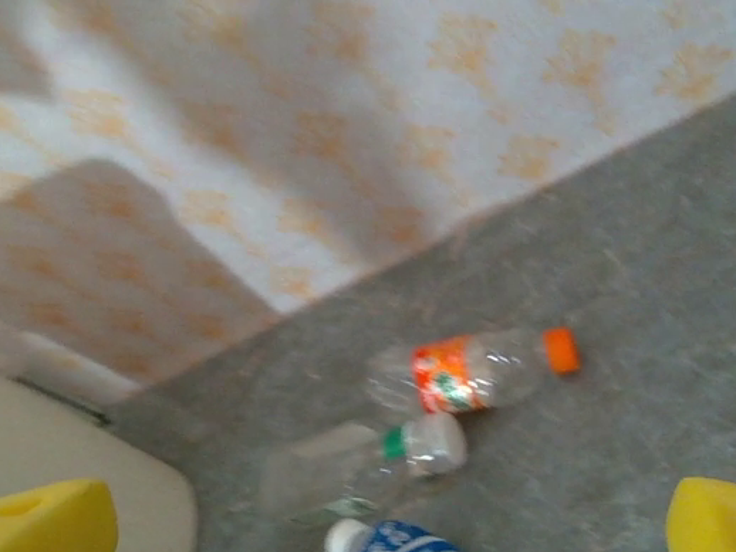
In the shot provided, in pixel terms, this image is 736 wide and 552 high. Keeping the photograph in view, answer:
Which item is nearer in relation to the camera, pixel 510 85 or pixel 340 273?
pixel 510 85

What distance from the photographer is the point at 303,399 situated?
55.0 cm

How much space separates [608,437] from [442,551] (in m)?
0.129

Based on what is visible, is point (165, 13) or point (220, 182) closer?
point (165, 13)

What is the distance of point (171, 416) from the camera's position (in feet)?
2.242

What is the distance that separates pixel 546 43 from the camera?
1.406ft

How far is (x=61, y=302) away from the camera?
2.178 feet

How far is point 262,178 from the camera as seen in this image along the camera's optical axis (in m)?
0.527

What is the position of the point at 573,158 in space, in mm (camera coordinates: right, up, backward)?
(187, 107, -500)

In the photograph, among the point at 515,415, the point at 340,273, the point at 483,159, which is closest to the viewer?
the point at 515,415

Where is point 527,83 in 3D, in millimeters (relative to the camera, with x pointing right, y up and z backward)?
(130, 157, -451)

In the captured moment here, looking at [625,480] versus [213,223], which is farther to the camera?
[213,223]

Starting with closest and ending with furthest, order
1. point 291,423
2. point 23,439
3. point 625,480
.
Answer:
point 625,480
point 23,439
point 291,423

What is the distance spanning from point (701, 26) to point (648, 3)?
0.048m

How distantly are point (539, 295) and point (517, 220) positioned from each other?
94 millimetres

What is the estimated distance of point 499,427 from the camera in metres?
0.400

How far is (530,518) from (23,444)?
0.382 metres

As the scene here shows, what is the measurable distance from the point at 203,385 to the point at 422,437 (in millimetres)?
383

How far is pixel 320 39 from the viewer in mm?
432

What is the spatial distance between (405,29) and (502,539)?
0.371 meters

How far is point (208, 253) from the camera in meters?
0.600

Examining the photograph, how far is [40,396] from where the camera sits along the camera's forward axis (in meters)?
0.498

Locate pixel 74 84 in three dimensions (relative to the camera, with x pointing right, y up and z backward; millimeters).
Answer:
(-239, 156, -465)
